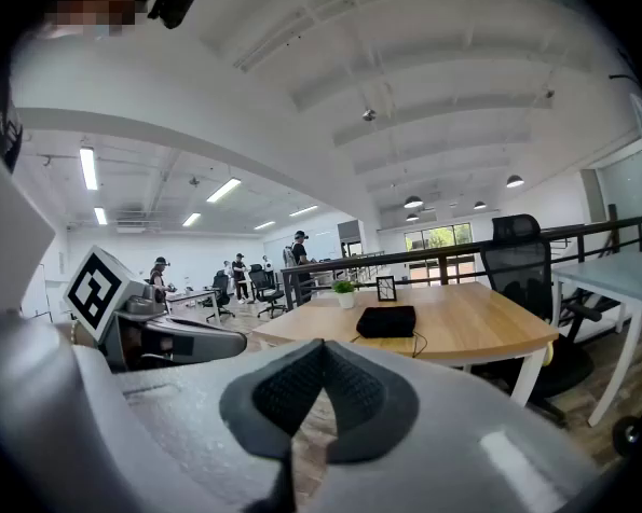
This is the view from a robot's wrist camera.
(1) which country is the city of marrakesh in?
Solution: morocco
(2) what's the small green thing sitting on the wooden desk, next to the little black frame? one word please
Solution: plant
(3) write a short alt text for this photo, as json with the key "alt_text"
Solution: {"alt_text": "wide-angle view from a gripper in a white-walled office with desks, black chairs and people in the background"}
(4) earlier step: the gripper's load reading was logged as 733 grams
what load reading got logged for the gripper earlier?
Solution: 733 grams
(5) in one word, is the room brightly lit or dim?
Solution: bright
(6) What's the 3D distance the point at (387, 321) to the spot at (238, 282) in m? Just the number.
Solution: 5.05
